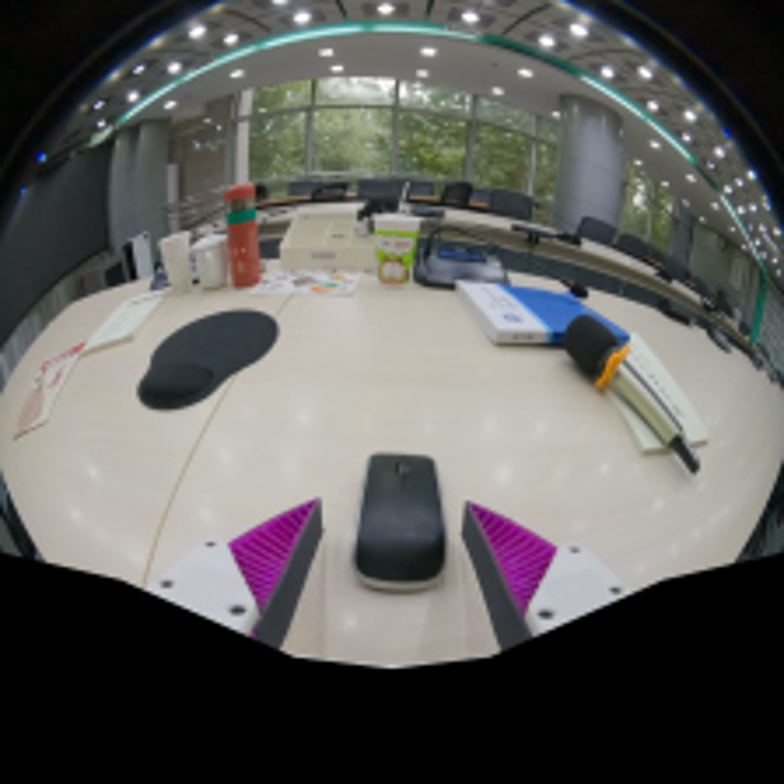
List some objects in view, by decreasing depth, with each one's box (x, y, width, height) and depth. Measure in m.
- black chair: [402, 178, 32, 18]; 3.852 m
- black chair: [578, 217, 38, 28]; 2.570 m
- black chair: [490, 189, 42, 31]; 2.544 m
- black chair: [441, 182, 31, 28]; 2.425 m
- black chair: [312, 182, 34, 21]; 2.300 m
- white cup: [192, 234, 36, 56]; 0.502 m
- white cup: [158, 231, 34, 63]; 0.483 m
- red bottle: [224, 182, 38, 105]; 0.478 m
- blue and white box: [455, 280, 175, 66]; 0.449 m
- black mouse pad: [136, 312, 144, 98]; 0.354 m
- microphone with black foam: [564, 315, 136, 157]; 0.339 m
- black electronic device: [354, 455, 90, 137]; 0.172 m

